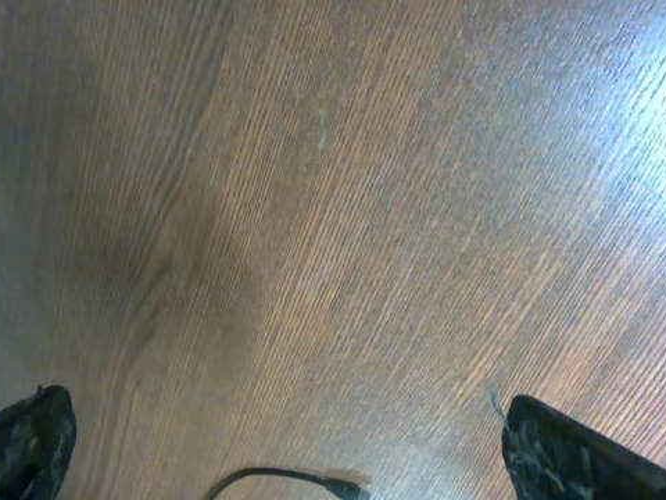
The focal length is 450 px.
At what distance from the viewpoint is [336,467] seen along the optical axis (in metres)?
0.29

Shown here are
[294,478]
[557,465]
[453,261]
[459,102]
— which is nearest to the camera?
[557,465]

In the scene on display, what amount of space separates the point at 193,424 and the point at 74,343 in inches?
3.94

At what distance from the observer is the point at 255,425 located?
0.29 m

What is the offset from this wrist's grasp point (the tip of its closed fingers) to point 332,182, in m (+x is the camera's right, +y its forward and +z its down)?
(0.008, 0.143, -0.070)

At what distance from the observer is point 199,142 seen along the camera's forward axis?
0.797ft

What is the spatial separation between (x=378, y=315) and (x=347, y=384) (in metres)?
0.05

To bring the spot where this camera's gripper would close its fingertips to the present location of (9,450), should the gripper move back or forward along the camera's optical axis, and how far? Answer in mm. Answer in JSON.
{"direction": "back", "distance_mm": 25}

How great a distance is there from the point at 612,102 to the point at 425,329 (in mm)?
138

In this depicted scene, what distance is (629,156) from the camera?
0.21m

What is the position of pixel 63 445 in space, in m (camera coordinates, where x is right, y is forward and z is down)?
(-0.055, 0.087, 0.040)

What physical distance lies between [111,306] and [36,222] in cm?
7.2

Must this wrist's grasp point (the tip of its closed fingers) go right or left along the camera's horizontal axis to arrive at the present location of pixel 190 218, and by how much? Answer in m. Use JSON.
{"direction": "left", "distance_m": 0.074}

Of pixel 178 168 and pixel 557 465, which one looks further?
pixel 178 168

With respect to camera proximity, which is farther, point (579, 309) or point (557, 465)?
point (579, 309)

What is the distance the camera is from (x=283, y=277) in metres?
0.26

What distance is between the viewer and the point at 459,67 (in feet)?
0.70

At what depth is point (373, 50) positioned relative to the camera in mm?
217

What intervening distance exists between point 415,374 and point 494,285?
2.64 inches

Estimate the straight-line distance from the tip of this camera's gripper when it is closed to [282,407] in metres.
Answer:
0.20

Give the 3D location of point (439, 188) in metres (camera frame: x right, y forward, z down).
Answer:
(0.052, 0.230, -0.031)

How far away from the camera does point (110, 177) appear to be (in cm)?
25.7

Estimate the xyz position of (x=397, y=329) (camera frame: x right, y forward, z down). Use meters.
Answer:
(0.035, 0.255, 0.044)

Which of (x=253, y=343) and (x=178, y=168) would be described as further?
(x=253, y=343)

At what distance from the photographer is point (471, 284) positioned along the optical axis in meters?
0.24

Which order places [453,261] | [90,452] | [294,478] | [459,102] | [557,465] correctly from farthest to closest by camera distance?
[90,452]
[294,478]
[453,261]
[459,102]
[557,465]

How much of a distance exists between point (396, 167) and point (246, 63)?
0.306 ft
